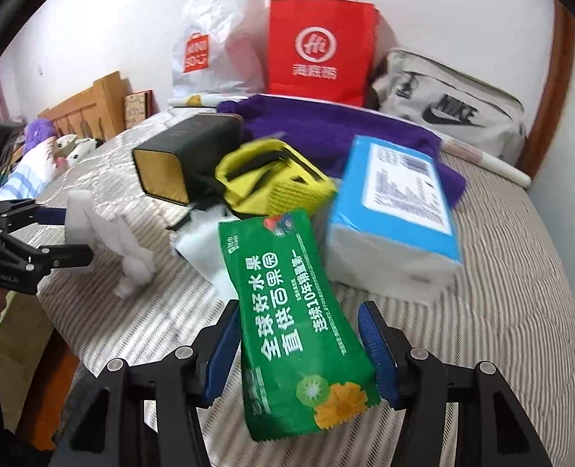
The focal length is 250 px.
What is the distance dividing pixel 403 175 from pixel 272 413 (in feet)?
0.615

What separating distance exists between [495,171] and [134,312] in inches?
23.88

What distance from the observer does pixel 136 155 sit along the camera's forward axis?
21.9 centimetres

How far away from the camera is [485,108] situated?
0.325 meters

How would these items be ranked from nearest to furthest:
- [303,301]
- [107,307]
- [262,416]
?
1. [262,416]
2. [303,301]
3. [107,307]

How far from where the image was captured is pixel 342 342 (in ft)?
0.285

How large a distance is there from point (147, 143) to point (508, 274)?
0.413 meters

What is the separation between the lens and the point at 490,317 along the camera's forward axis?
0.484ft

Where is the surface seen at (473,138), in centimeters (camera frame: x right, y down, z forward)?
(36.6, -19.6, 35.8)

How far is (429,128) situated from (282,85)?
33.9 centimetres

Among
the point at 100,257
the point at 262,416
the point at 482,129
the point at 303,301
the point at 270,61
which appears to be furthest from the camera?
the point at 270,61

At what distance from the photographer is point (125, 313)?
152 millimetres

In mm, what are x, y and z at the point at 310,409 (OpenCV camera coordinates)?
(7, 63, 71)

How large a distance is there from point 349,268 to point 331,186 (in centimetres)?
5.7

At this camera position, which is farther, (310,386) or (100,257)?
(100,257)

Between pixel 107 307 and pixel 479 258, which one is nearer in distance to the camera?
pixel 107 307

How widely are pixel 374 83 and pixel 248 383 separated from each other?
1.870ft

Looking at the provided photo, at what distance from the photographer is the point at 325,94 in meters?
0.476

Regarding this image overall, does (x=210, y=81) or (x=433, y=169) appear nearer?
(x=433, y=169)

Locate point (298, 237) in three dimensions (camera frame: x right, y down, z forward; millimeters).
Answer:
(6, 2, 131)

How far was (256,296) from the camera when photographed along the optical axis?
109 millimetres

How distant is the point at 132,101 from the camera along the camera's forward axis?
2.417ft

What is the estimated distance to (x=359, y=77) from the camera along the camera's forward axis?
16.79 inches
